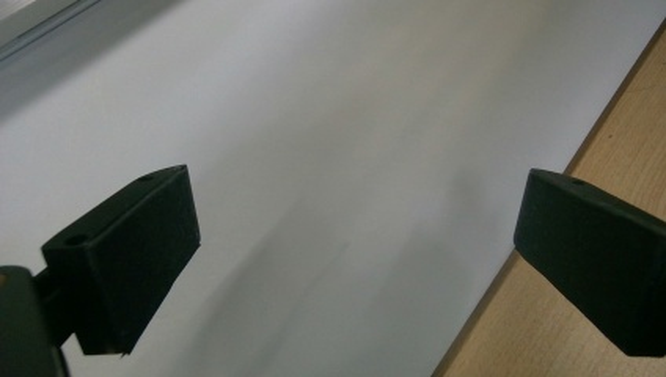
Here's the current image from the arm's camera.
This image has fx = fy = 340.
What distance is pixel (553, 352) from the camera at (cm)? Answer in a sentence.
Pixel (553, 352) has a depth from the camera of 11.3 cm.

How far does pixel (204, 281) lie from the point of view of this shot (cm)? Answer in a sentence.
The depth of pixel (204, 281) is 11.8 cm.

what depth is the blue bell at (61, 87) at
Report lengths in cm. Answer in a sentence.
I can't find the blue bell in this picture.

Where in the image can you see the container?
This photo doesn't show any container.

Who is nearer to the camera, pixel (369, 231) or the white tabletop at (314, 118)? Answer in a sentence.
Comparing how far pixel (369, 231) and the white tabletop at (314, 118) are from the camera, the nearer is pixel (369, 231).

